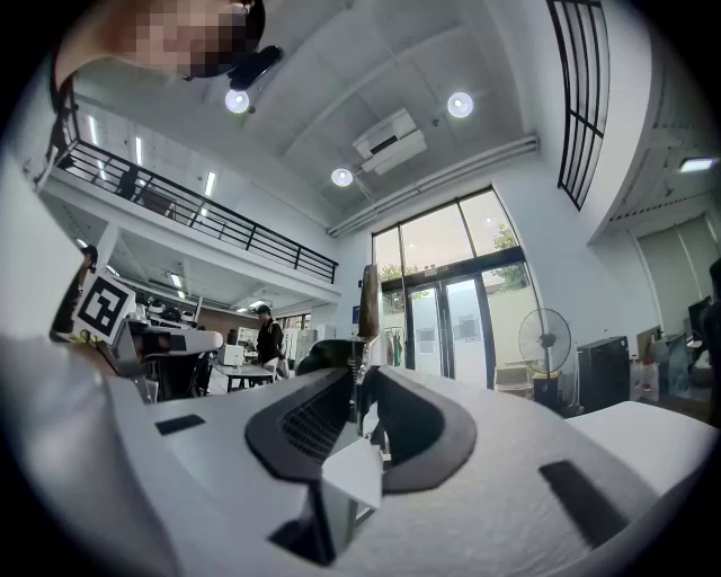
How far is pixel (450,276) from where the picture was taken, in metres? 3.286 metres
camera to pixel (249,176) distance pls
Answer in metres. 3.605 metres
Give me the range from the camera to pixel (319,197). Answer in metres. 5.332 metres
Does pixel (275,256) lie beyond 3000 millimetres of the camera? yes
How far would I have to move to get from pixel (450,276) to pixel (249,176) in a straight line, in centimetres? 556.5 centimetres
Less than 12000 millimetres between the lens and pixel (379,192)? yes
